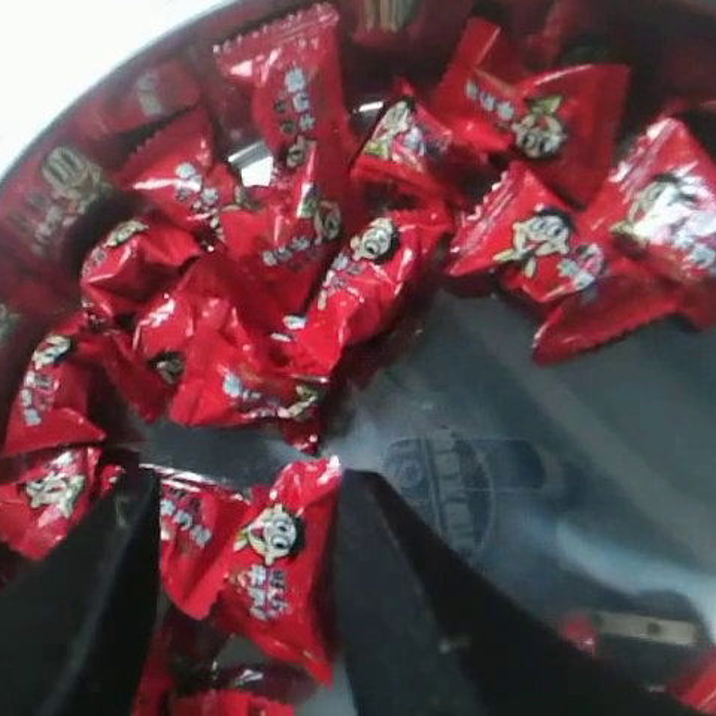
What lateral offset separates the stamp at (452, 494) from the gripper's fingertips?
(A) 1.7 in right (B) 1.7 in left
A
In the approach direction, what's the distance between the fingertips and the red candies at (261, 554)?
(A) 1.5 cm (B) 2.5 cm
B
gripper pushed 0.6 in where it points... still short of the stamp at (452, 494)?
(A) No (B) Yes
B
